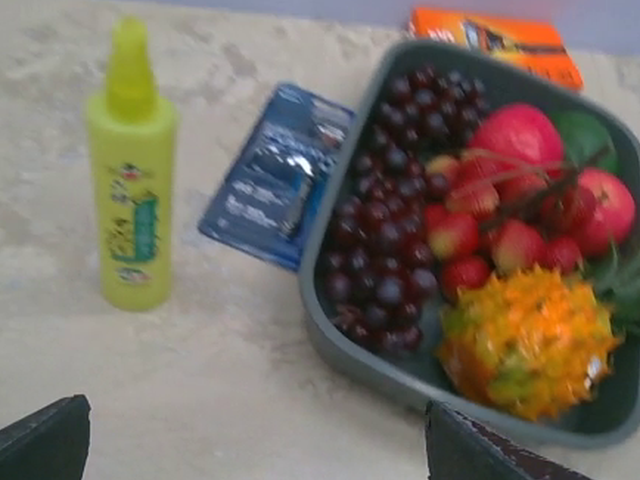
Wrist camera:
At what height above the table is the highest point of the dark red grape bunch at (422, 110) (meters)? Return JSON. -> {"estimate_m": 0.058}
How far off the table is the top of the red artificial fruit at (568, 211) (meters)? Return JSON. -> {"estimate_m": 0.097}
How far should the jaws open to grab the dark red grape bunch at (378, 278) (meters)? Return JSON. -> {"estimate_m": 0.076}
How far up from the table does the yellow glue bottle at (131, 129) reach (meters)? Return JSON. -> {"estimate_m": 0.205}
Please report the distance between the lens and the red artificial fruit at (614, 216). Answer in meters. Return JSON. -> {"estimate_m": 0.454}
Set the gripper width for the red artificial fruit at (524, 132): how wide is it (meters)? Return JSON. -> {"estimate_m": 0.065}
